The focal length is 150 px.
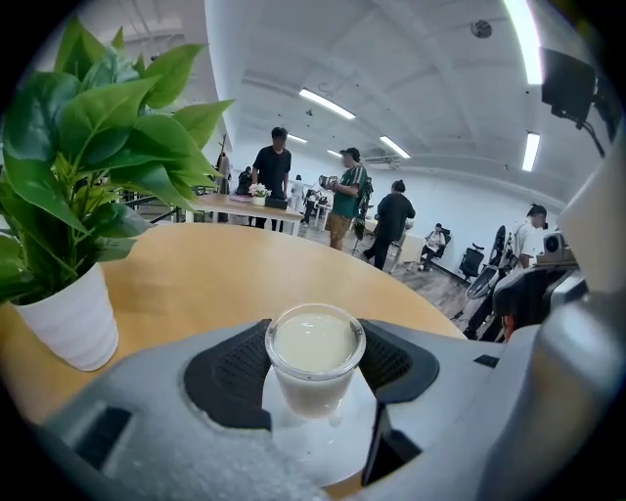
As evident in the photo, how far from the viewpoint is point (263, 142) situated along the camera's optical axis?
4790 mm

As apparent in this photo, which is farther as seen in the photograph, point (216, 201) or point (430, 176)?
point (430, 176)

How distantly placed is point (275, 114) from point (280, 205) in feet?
14.71

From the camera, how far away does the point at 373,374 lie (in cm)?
6.7

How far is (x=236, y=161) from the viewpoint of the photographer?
15.593 ft

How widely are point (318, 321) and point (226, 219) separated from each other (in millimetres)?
3001

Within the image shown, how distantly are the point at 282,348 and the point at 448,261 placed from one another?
513.3 centimetres

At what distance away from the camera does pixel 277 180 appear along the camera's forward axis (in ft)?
6.23

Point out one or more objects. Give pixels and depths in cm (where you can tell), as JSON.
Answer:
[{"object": "cup", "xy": [316, 357], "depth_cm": 7.2}, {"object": "white pot", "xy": [69, 318]}, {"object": "dish", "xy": [328, 445]}]

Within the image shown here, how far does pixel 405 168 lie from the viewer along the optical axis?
14.145ft

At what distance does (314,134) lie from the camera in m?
4.64

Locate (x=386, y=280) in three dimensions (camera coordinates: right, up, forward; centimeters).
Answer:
(22.6, -10.0, 41.9)

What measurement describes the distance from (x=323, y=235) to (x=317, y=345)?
13.810 ft

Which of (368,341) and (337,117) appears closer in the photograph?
(368,341)

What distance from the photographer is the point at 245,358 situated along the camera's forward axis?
64 millimetres

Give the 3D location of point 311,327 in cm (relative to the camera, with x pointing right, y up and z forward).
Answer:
(-0.1, -5.0, 8.6)

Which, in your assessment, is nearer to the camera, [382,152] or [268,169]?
[268,169]

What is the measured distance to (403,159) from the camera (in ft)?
13.77
